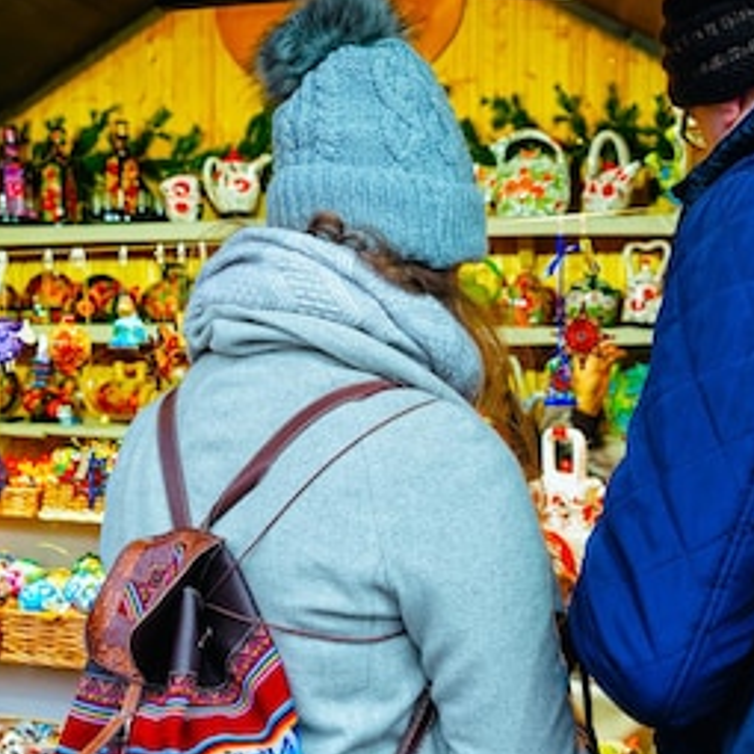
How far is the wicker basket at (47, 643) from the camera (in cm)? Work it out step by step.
Edges: (0, 640), (84, 639)
True span: about 17.8 cm
Apparent span = sqrt((84 - 0)^2 + (640 - 639)^2) = 84 px
Focal length: about 1210 px
Depth = focal length * true span / apparent span = 1210 * 17.8 / 84 = 256.4 cm
